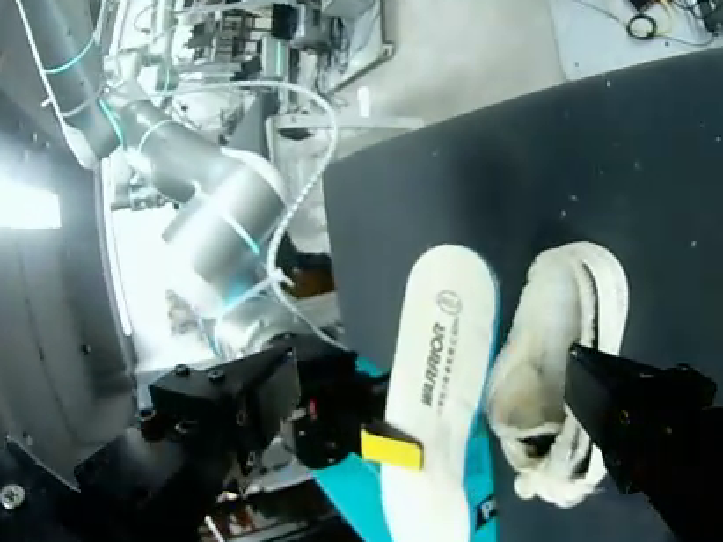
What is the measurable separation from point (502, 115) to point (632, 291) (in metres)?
0.204

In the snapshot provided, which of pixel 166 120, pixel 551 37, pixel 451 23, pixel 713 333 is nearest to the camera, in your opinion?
pixel 713 333

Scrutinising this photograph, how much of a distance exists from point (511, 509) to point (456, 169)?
471 millimetres

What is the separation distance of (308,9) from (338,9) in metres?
0.438

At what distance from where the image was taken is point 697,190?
0.556ft

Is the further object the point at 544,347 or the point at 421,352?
the point at 544,347

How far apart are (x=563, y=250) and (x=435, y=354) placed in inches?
5.17

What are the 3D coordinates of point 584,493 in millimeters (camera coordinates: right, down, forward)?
(196, 225, 262)

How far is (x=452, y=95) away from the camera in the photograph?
4.376 ft

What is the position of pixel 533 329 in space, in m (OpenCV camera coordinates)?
(0.140, 0.052, 0.282)

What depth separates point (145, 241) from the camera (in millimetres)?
5005

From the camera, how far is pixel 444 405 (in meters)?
0.192

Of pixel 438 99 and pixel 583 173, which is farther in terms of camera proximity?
pixel 438 99

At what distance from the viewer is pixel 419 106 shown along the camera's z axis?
5.031 feet

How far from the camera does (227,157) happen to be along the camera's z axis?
0.389 meters

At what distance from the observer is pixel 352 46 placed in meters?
1.820

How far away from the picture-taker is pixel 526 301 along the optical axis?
27.5cm

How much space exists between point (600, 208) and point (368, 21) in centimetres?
187.2

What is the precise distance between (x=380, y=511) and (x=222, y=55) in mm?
4050

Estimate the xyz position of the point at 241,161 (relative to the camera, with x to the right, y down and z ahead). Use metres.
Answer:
(-0.134, -0.115, 0.380)

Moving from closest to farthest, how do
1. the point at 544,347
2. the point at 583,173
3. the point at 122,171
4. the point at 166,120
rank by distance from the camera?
the point at 583,173 < the point at 544,347 < the point at 166,120 < the point at 122,171

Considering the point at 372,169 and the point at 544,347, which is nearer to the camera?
the point at 544,347

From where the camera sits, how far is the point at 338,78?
6.628 ft
